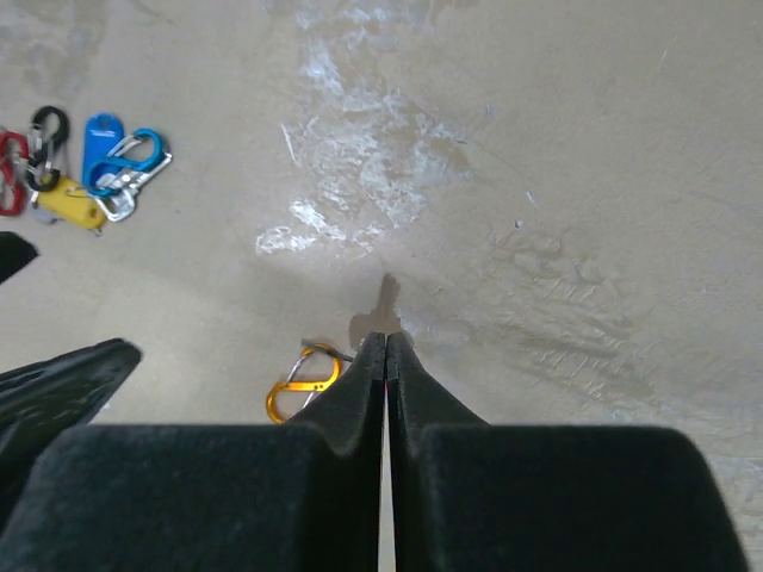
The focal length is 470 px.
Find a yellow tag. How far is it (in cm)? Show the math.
Pixel: (67, 199)
Endpoints: (65, 220), (83, 188)
Size in the image = √((83 − 65)² + (220 − 188)²) = 37 px
Physical size ≈ 2.2 cm
Depth = focal length × physical size / size in the image = 470 × 2.2 / 37 = 27.9 cm
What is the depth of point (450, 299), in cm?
22.2
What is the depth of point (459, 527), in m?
0.030
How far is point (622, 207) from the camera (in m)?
0.202
